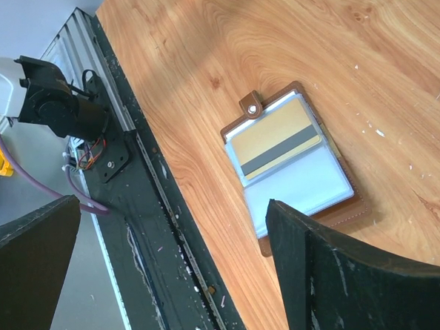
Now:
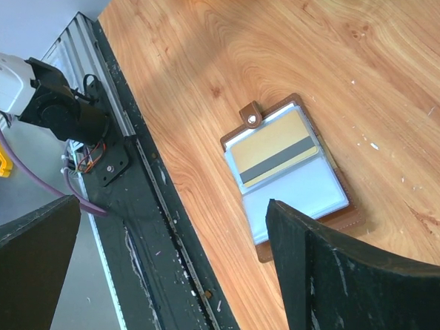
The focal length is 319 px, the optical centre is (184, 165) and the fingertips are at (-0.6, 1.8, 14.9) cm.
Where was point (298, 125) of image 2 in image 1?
[299, 114]
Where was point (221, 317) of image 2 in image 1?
[225, 312]
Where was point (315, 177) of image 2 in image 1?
[319, 167]
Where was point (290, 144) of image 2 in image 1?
[291, 134]
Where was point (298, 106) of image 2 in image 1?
[299, 94]
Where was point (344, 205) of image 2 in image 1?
[349, 196]
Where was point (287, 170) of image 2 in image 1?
[289, 161]
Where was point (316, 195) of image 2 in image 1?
[320, 186]
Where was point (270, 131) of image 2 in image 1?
[271, 121]
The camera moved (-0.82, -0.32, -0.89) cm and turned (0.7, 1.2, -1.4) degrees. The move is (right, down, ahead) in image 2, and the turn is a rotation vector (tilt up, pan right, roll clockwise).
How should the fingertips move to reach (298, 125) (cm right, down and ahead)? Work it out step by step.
In image 1: (299, 114)
Lens distortion: small
Corrected for the turn = (299, 114) rotated by (-0.7, -1.2, 1.4) degrees = (292, 121)
Shift in x = 292 - 298 = -6 px, too small to triangulate
Depth by eye ≈ 33.1 cm
Right of the camera = (x - centre x) × depth / focal length = (298 - 184) × 33.1 / 319 = 11.8 cm
Down from the camera = (y - centre y) × depth / focal length = (125 - 165) × 33.1 / 319 = -4.2 cm
Offset = (right, down, depth) - fingertips = (11.8, -4.2, 33.1) - (-0.6, 1.8, 14.9) = (12.4, -6.0, 18.2) cm
If I closed now, would that point be between the fingertips? no
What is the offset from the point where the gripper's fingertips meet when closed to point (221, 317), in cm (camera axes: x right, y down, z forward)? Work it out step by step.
In image 1: (225, 312)
Lens distortion: small
Corrected for the turn = (225, 312) rotated by (-0.7, -1.2, 1.4) degrees = (215, 317)
Shift in x = 215 - 221 = -6 px, too small to triangulate
Depth by eye ≈ 35.2 cm
Right of the camera = (x - centre x) × depth / focal length = (221 - 184) × 35.2 / 319 = 4.1 cm
Down from the camera = (y - centre y) × depth / focal length = (317 - 165) × 35.2 / 319 = 16.8 cm
Offset = (right, down, depth) - fingertips = (4.1, 16.8, 35.2) - (-0.6, 1.8, 14.9) = (4.7, 15.0, 20.3) cm
If I closed now, would that point be between the fingertips? no
